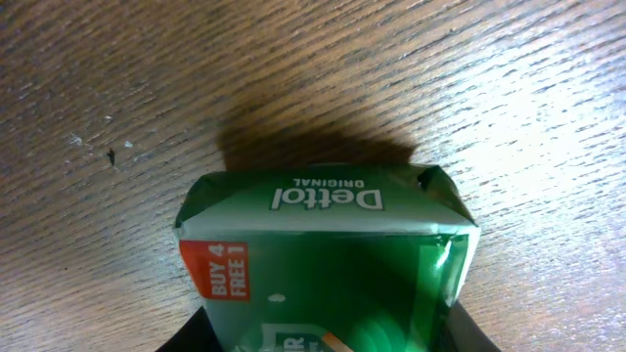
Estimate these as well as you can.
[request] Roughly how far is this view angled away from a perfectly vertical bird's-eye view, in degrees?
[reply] 31
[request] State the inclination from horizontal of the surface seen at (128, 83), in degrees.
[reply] 0
